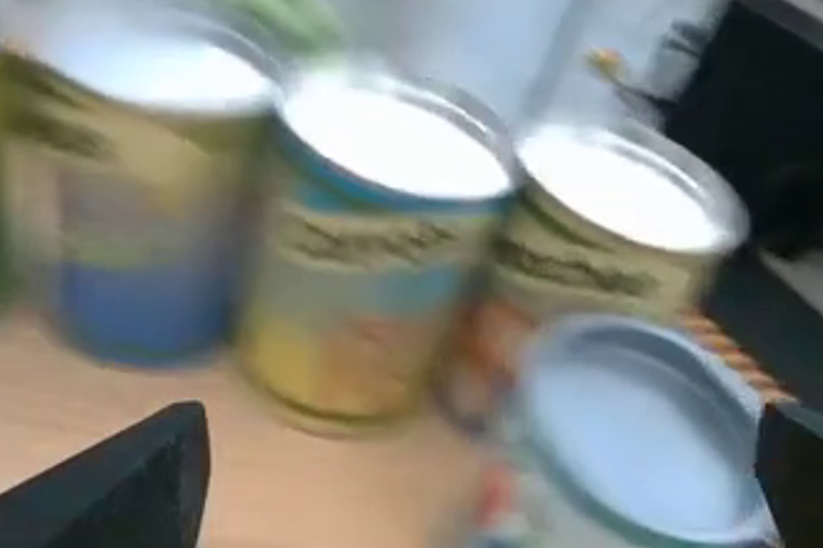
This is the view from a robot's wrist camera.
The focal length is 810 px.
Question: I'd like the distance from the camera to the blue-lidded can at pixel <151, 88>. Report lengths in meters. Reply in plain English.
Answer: The distance between the lens and the blue-lidded can at pixel <151, 88> is 0.205 m.

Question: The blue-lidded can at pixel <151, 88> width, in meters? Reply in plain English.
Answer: The physical width of the blue-lidded can at pixel <151, 88> comes out to 0.066 m.

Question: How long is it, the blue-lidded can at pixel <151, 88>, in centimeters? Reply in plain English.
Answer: From one end to the other, the blue-lidded can at pixel <151, 88> is roughly 10.8 cm.

